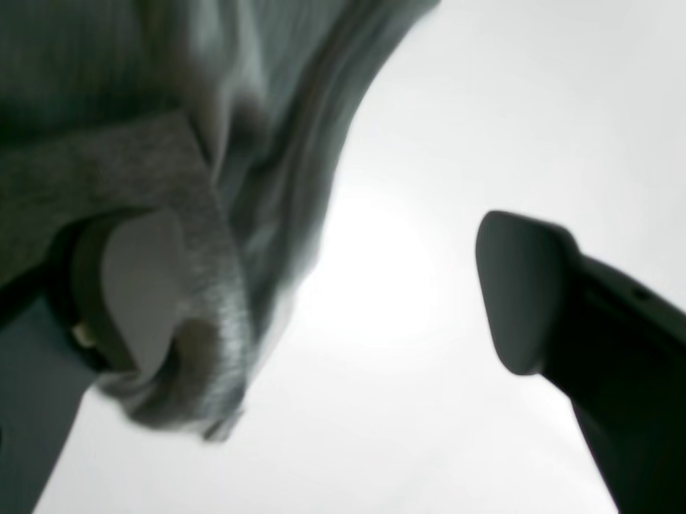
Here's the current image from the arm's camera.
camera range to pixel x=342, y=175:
0.187 meters.
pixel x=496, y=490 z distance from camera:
0.312 meters.
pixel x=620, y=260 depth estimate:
0.290 meters.
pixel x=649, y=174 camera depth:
0.274 meters.
